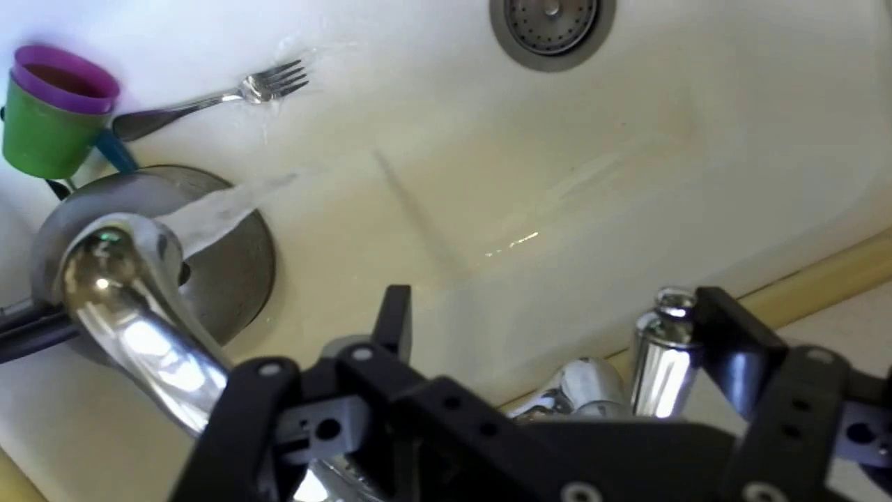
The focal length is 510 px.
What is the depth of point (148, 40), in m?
0.48
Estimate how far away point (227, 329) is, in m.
0.47
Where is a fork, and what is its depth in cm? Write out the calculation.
Position in the image: (274, 82)
Edge pixels: (115, 134), (305, 73)
Size in the image = √((305 - 115)² + (134 - 73)²) = 200 px
Actual size ≈ 20.1 cm
Distance from the camera = focal length · actual size / size in the image = 510 · 20.1 / 200 = 51.3 cm
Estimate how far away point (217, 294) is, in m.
0.45
